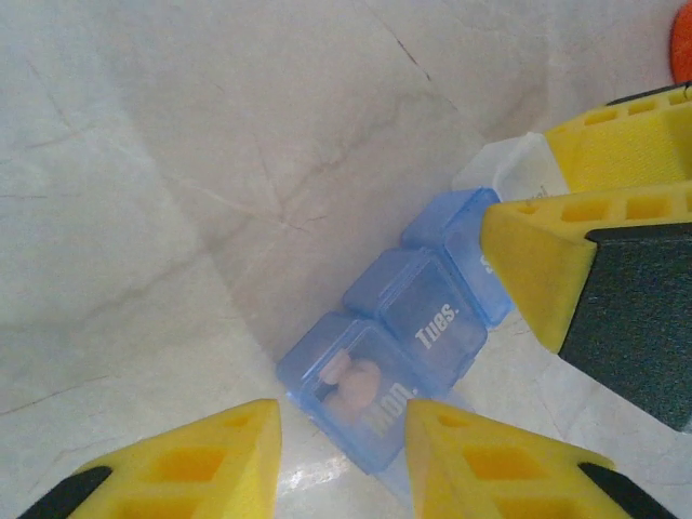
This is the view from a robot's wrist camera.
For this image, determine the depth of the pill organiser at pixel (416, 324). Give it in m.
approx. 0.120 m
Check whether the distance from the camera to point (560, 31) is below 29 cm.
yes
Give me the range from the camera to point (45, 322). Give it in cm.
approx. 9.5 cm
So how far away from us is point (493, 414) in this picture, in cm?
approx. 17.3 cm
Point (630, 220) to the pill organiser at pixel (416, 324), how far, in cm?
approx. 5.7 cm
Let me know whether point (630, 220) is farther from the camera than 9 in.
no
